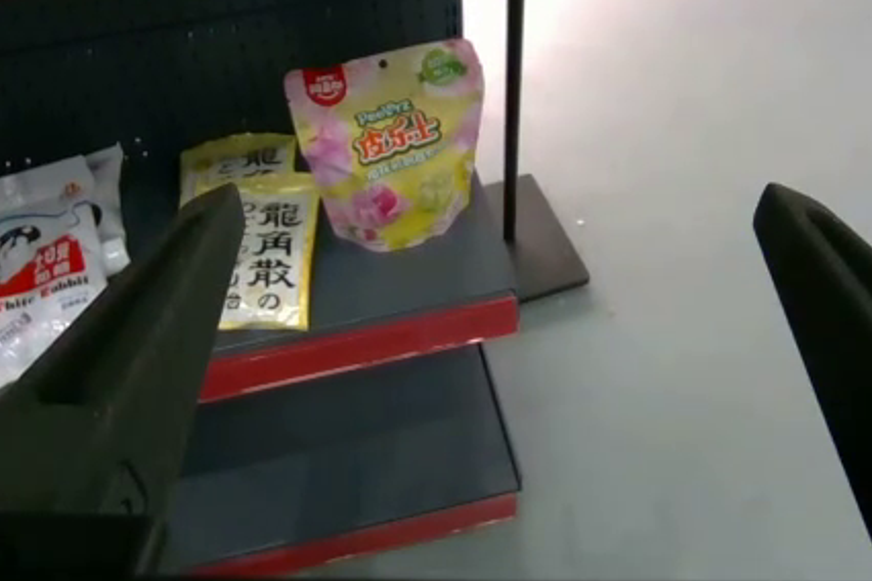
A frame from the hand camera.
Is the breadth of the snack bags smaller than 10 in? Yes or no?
Yes
